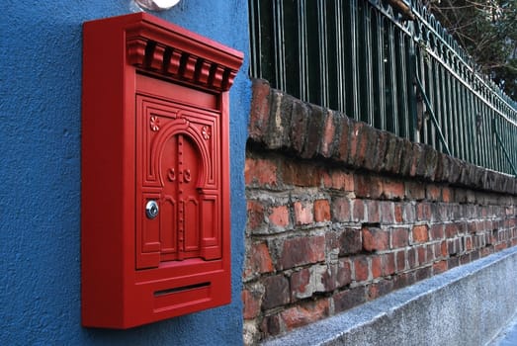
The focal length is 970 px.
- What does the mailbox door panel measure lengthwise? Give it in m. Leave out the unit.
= 0.23
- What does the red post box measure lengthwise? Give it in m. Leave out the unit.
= 0.42
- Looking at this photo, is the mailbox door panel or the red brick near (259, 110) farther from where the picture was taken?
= red brick
